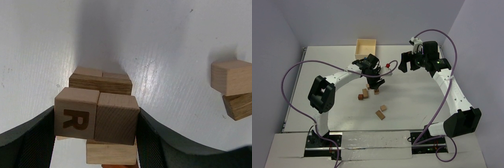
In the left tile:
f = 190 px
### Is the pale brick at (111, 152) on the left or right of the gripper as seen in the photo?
right

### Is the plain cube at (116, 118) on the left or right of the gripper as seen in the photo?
right

